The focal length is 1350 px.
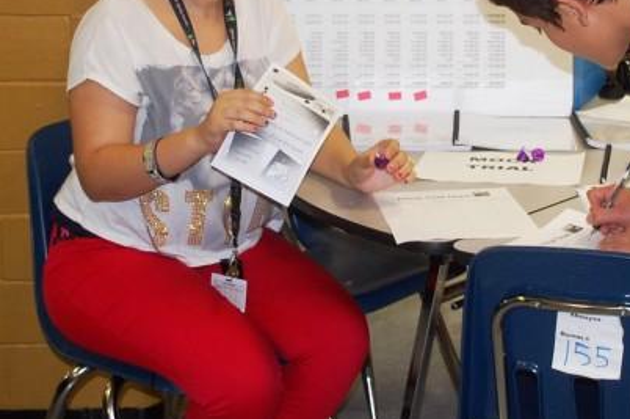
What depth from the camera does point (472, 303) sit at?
5.95 ft

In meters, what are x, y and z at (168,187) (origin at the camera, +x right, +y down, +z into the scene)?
(-0.25, -0.04, 2.37)

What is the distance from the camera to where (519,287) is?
1774 mm

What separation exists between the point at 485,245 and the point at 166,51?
2.25 ft

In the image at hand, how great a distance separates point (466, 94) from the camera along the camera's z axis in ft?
9.37

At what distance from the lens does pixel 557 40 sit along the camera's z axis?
176 centimetres

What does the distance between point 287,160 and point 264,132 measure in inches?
2.3

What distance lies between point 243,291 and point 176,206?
0.62 feet

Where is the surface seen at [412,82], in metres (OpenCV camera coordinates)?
(0.21, -0.27, 2.86)

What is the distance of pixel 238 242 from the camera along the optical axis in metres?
2.47

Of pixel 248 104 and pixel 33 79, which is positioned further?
pixel 33 79

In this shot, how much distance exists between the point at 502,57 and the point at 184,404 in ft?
3.34

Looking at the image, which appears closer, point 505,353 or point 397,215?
point 505,353

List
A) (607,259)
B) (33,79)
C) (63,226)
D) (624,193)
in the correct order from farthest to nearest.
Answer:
(33,79) → (63,226) → (624,193) → (607,259)

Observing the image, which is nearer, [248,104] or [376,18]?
[248,104]

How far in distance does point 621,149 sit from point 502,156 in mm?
235

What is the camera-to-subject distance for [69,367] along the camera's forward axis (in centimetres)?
304

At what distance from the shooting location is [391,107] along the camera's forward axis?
9.39 ft

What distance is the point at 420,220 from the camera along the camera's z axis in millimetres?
2142

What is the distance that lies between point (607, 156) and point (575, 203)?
33 centimetres

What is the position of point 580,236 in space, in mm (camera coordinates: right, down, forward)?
(399, 41, 2018)

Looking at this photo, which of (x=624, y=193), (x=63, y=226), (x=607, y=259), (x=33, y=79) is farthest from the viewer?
(x=33, y=79)

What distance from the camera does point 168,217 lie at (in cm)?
237
